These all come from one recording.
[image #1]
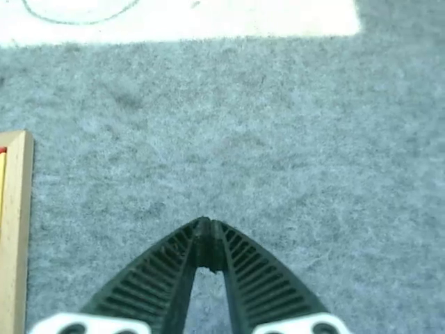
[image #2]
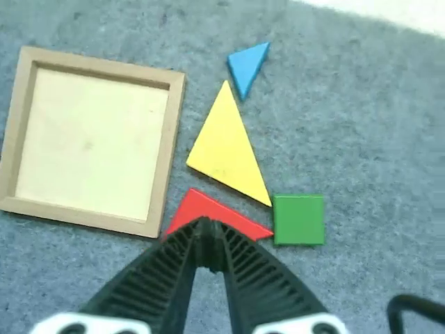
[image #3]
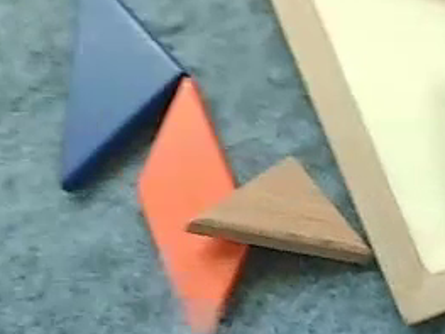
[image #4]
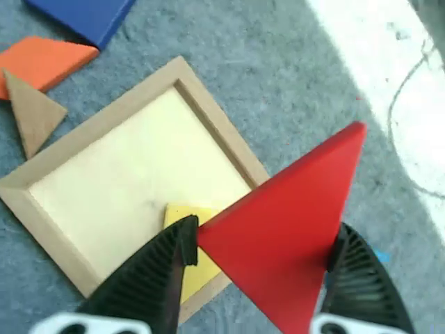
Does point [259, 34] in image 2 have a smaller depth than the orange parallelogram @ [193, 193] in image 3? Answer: nope
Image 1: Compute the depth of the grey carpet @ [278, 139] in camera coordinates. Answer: 180mm
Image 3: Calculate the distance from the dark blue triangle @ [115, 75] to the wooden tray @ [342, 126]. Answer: 64mm
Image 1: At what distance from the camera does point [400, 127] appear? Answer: 184mm
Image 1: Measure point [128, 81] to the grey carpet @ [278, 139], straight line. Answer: 98mm
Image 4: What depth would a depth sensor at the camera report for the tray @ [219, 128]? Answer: 181mm
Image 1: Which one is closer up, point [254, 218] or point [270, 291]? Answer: point [270, 291]
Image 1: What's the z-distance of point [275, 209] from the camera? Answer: 165mm
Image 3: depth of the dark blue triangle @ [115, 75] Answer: 213mm
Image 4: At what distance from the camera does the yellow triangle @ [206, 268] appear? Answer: 176mm
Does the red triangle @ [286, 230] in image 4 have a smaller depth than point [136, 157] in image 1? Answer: yep
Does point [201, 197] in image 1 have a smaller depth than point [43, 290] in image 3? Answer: yep
